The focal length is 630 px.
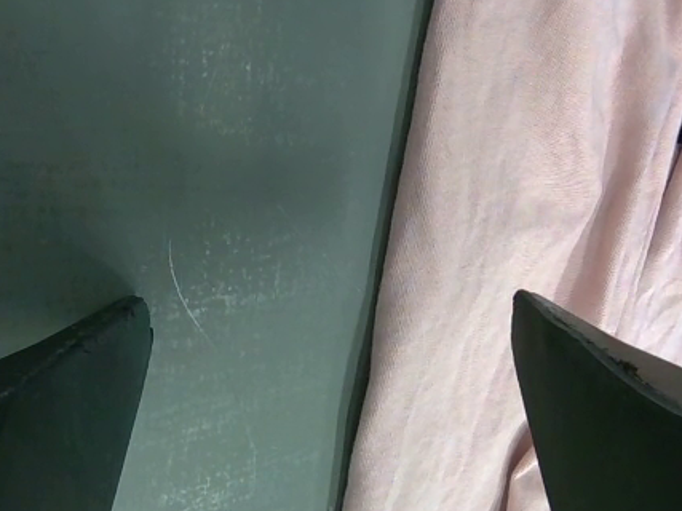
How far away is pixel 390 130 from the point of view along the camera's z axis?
170mm

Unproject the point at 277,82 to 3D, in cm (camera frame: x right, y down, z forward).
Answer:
(-1.5, -4.1, 14.6)

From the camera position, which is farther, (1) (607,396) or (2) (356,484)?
(2) (356,484)

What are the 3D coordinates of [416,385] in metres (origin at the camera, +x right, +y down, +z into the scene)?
(0.024, 0.042, 0.203)

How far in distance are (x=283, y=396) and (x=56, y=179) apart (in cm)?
9.3

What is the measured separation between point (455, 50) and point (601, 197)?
3.41 inches

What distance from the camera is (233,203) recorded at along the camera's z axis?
152mm

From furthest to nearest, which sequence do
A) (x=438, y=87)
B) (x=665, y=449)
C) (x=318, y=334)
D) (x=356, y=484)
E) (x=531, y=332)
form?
(x=356, y=484), (x=318, y=334), (x=438, y=87), (x=531, y=332), (x=665, y=449)

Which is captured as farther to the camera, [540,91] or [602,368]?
[540,91]

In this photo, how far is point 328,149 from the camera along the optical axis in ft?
0.528

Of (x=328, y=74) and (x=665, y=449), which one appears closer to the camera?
(x=665, y=449)

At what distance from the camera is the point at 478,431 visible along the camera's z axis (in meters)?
0.237

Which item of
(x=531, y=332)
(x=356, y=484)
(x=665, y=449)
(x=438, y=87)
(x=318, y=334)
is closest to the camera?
(x=665, y=449)

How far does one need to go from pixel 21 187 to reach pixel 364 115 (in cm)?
8.5

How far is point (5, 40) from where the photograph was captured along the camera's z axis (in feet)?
0.369

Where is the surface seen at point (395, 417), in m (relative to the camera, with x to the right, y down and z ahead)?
(0.017, 0.052, 0.202)

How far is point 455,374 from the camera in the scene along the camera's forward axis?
0.705 ft

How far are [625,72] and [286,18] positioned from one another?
0.384 feet

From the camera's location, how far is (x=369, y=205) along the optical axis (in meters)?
0.176

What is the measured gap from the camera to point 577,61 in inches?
7.16

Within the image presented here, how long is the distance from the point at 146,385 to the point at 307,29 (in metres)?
0.097

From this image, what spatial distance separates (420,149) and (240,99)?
0.172 ft

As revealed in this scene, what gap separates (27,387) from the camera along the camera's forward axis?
0.091 m
